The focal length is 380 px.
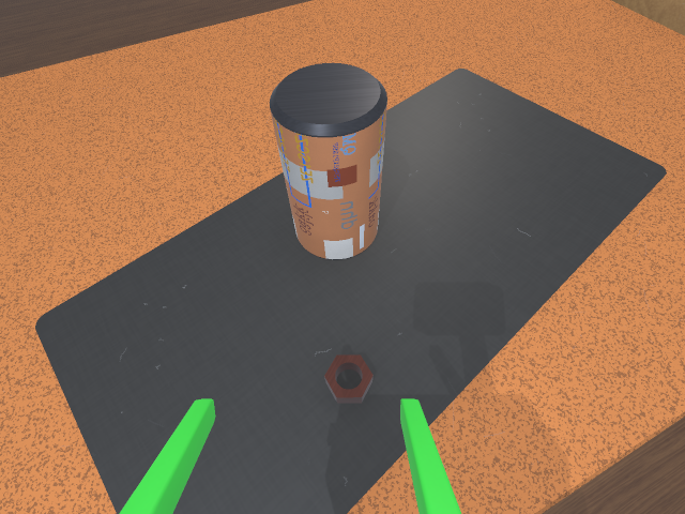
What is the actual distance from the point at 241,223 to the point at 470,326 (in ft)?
0.642

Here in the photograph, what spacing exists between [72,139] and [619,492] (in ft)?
4.441

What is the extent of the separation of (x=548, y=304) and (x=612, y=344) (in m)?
0.044

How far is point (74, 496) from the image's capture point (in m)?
0.213

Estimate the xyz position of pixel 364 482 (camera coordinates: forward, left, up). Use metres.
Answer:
(0.211, -0.012, -0.124)

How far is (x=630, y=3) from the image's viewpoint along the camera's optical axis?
50.7 cm

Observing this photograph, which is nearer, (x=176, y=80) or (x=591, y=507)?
(x=176, y=80)

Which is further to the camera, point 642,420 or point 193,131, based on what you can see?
point 193,131

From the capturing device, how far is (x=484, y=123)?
15.03 inches

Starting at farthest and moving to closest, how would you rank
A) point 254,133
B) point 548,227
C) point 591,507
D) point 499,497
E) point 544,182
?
1. point 591,507
2. point 254,133
3. point 544,182
4. point 548,227
5. point 499,497

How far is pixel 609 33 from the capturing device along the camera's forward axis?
0.477m

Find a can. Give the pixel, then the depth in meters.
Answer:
(332, 155), 0.206 meters

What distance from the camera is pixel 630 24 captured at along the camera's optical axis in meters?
0.488

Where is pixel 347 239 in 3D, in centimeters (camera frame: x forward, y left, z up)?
(27.0, -0.3, 1.2)

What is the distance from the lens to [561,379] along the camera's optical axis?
0.241 metres

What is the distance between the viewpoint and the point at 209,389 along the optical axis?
242 mm

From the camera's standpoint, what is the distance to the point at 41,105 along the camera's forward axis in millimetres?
425

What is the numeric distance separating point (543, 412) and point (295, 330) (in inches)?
6.39

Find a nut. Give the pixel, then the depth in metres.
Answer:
(352, 365), 0.239 metres
